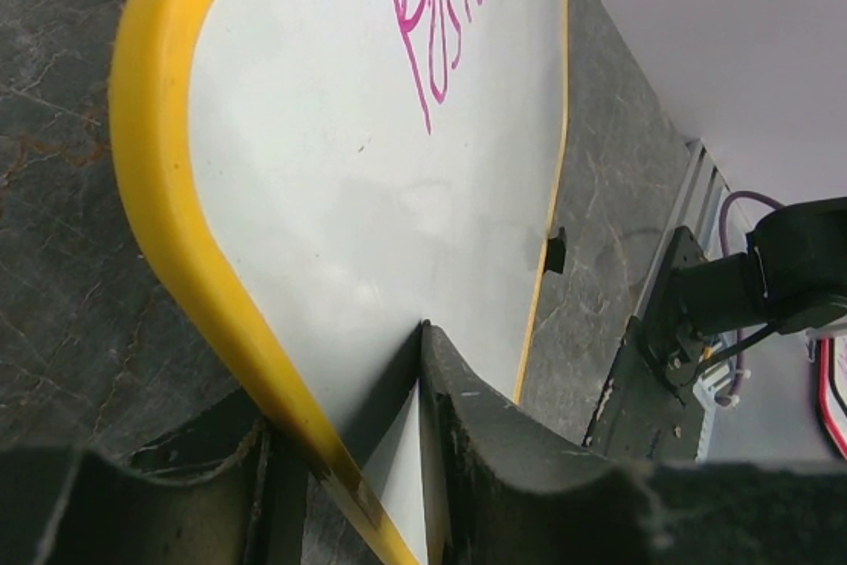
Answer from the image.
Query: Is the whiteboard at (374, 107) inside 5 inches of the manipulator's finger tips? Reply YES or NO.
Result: YES.
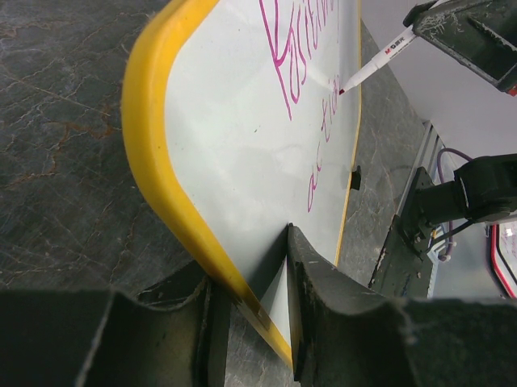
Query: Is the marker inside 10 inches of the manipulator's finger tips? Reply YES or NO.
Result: YES.
